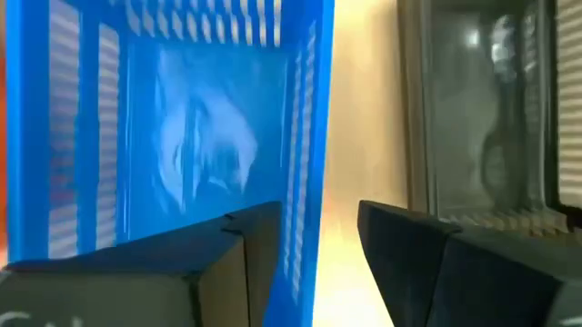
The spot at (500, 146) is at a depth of 17.9 centimetres.
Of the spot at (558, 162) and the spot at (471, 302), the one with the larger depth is the spot at (558, 162).
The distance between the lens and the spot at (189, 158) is 17.0 centimetres.
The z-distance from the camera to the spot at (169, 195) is 17.0 centimetres.
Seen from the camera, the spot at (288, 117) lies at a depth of 17.1 centimetres.
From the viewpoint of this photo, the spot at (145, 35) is 16.2 centimetres away.
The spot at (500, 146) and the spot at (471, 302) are 16.0 centimetres apart.
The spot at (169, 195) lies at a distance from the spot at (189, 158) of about 2.5 centimetres.
